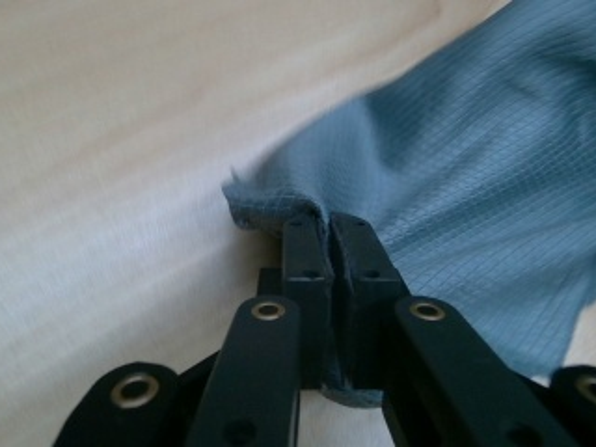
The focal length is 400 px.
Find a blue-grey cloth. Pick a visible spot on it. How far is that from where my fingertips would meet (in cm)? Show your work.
Where the fingertips would meet: pixel (319, 247), depth ≈ 11.2 cm
Blue-grey cloth: pixel (485, 159), depth ≈ 16.6 cm
Forward = object depth − fingertip depth = 16.6 − 11.2 = 5.4 cm
Right of the fingertips ≈ 7.3 cm
Down from the fingertips ≈ -3.3 cm
Distance = √(forward² + right² + down²) = √(5.4² + 7.3² + (-3.3)²) = 9.7 cm
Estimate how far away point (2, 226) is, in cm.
14.0
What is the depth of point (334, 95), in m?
0.182
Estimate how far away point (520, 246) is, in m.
0.157
